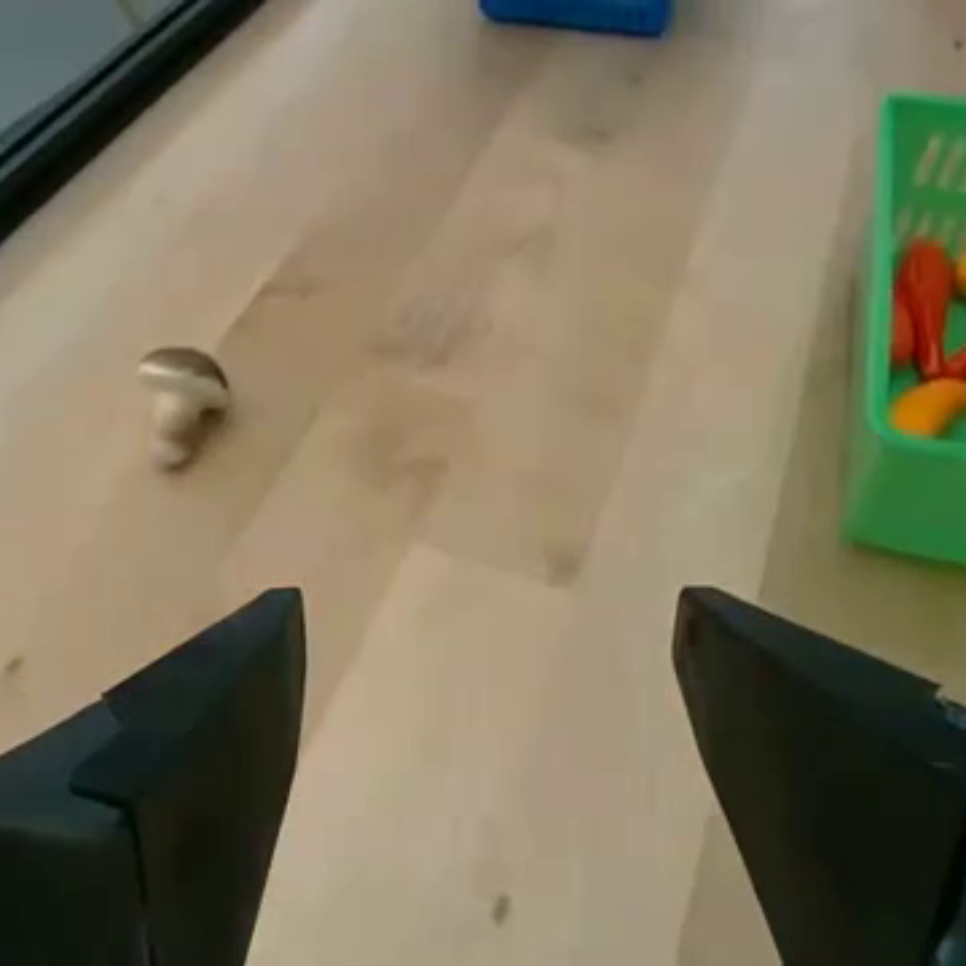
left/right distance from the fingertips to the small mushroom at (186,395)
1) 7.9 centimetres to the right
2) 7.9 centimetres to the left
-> 2
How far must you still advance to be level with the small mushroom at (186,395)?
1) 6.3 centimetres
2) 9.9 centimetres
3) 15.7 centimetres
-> 3
